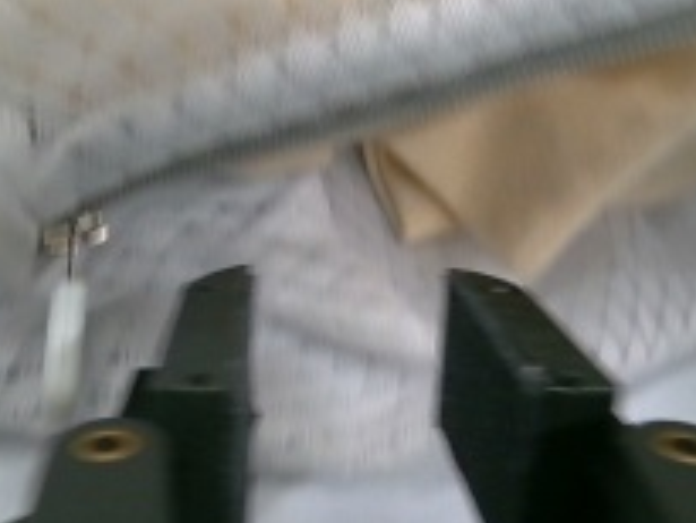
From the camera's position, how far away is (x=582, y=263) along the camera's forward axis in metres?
0.164

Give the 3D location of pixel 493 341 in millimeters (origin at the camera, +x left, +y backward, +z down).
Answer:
(-16, -83, 9)

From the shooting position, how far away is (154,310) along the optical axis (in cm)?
11.6

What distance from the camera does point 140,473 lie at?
6.3cm

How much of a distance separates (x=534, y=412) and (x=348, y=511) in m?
0.055

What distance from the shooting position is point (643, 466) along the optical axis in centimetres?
6.6

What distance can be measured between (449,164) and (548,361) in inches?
3.09

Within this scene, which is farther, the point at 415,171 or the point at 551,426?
the point at 415,171

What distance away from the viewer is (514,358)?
0.078 meters

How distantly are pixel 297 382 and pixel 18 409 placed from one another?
1.84 inches

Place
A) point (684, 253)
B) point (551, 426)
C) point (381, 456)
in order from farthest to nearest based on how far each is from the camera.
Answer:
point (684, 253)
point (381, 456)
point (551, 426)

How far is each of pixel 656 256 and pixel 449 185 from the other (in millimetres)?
55

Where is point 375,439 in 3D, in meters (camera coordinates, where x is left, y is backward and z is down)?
(-0.004, -0.125, 0.031)

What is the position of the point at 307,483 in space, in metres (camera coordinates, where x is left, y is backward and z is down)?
(0.007, -0.117, 0.036)

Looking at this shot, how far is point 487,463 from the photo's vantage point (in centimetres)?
8.3

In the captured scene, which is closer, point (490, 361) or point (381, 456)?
point (490, 361)

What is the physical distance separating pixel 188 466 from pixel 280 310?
0.187 feet

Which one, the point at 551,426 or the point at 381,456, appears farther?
the point at 381,456

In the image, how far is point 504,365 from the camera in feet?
0.260

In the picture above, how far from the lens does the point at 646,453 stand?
0.068 m

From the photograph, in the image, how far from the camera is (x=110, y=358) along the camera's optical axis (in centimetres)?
10.5

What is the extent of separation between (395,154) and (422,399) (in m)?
0.050

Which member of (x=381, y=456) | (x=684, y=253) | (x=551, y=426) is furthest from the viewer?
(x=684, y=253)
